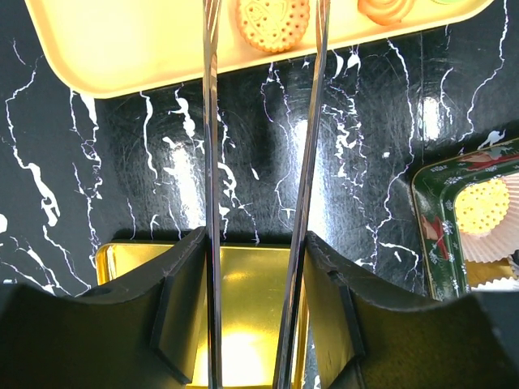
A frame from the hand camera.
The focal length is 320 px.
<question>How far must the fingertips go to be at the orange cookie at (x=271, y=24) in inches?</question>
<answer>about 5.7 inches</answer>
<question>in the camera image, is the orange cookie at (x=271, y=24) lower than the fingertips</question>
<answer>no</answer>
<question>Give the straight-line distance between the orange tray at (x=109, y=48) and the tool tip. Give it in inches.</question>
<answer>about 6.9 inches</answer>
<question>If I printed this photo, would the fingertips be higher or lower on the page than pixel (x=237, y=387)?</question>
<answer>higher</answer>
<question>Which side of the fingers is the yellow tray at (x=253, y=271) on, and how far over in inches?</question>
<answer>left by 0.2 inches</answer>
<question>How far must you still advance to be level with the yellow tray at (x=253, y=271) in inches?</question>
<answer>about 1.7 inches</answer>
